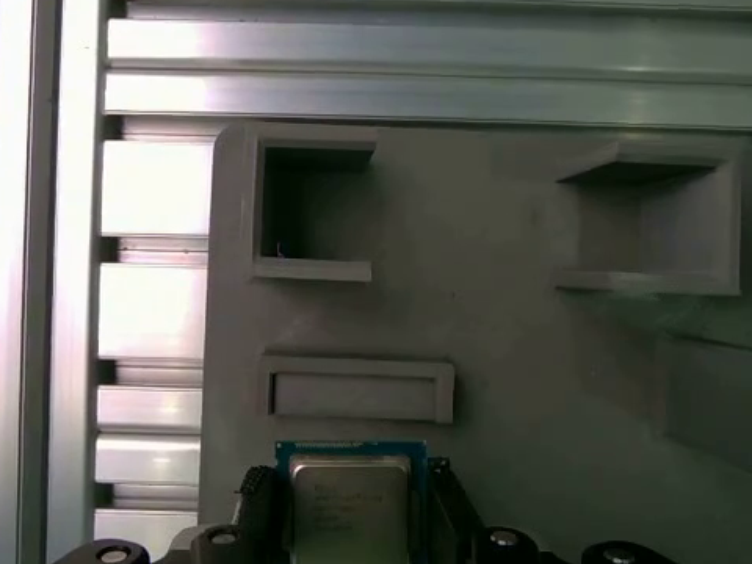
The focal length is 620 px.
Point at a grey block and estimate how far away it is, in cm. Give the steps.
Pixel: (654, 204)
Opposite edges: (574, 213), (738, 217)
Span in pixels = √((738 - 574)² + (217 - 213)²) = 164 px
Actual span ≈ 4.7 cm
Depth = focal length · actual span / span in pixels = 620 · 4.7 / 164 = 17.8 cm
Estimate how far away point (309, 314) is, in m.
0.194
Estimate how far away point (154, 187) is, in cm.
20.2
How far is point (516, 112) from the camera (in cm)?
20.2
